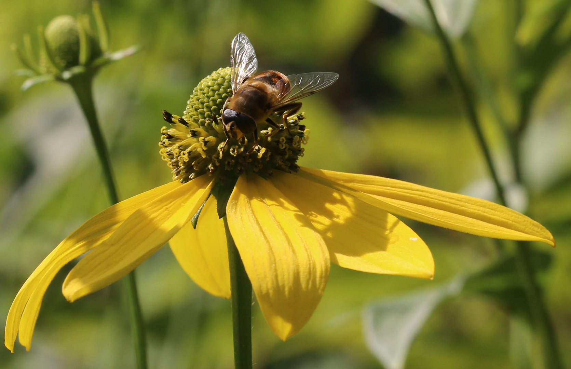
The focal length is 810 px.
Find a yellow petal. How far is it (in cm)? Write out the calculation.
Position in the image: (435, 205)
Edges: (300, 171), (552, 236)
Size in the image = √((552 − 300)² + (236 − 171)²) = 260 px
Actual size ≈ 3.4 cm
Depth = focal length × actual size ÷ size in the image = 810 × 3.4 ÷ 260 = 10.6 cm
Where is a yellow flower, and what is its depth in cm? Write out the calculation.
Position in the image: (260, 225)
Edges: (32, 273), (540, 225)
Size in the image = √((540 − 32)² + (273 − 225)²) = 510 px
Actual size ≈ 6.6 cm
Depth = focal length × actual size ÷ size in the image = 810 × 6.6 ÷ 510 = 10.5 cm
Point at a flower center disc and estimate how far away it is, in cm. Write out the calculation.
Position in the image: (219, 150)
Edges: (161, 130), (302, 149)
Size in the image = √((302 − 161)² + (149 − 130)²) = 142 px
Actual size ≈ 2.1 cm
Depth = focal length × actual size ÷ size in the image = 810 × 2.1 ÷ 142 = 12.0 cm
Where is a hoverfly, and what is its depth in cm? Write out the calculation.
Position in the image: (263, 92)
Edges: (224, 104), (337, 74)
Size in the image = √((337 − 224)² + (104 − 74)²) = 117 px
Actual size ≈ 1.7 cm
Depth = focal length × actual size ÷ size in the image = 810 × 1.7 ÷ 117 = 11.8 cm
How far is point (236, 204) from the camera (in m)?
0.10
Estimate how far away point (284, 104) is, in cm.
12.3
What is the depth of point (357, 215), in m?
0.11
